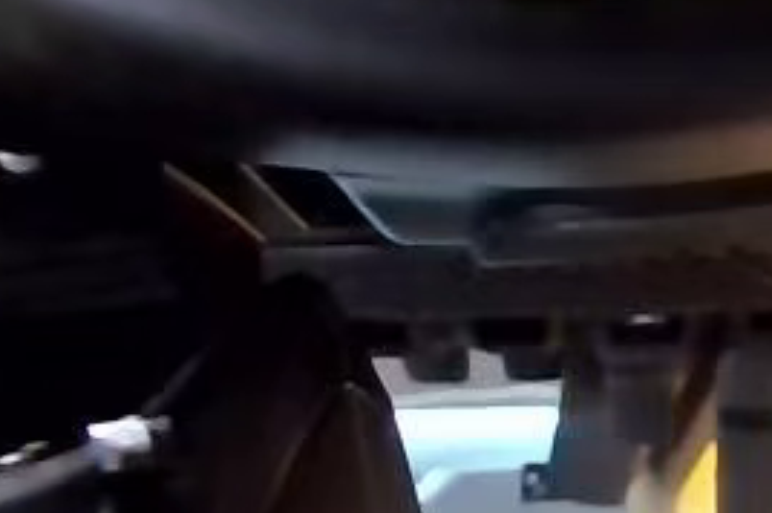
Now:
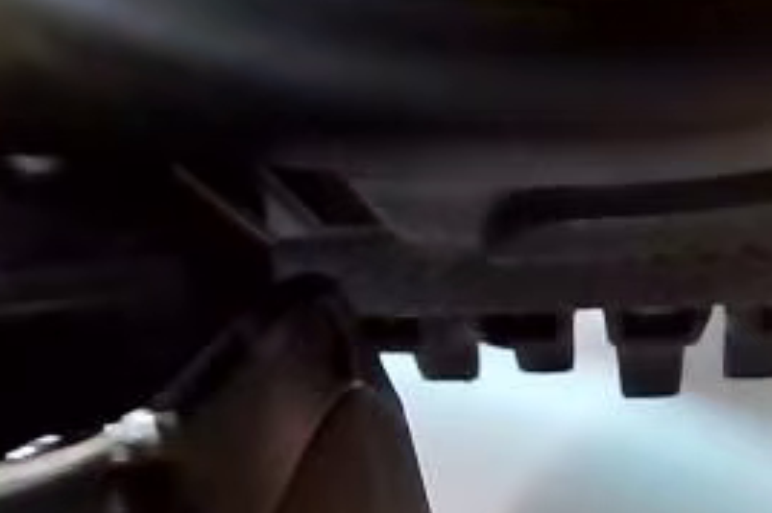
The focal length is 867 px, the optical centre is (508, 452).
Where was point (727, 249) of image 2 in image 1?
on the gripper
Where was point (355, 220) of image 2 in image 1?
on the gripper
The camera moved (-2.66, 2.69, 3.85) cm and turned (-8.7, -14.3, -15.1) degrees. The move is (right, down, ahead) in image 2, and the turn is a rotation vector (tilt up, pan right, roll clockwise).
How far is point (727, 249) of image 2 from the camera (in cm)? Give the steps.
In image 1: it moves with the camera, so can't triangulate
Depth by eye ≈ 7.5 cm
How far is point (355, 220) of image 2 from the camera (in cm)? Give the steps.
In image 1: it moves with the camera, so can't triangulate
Depth by eye ≈ 7.0 cm
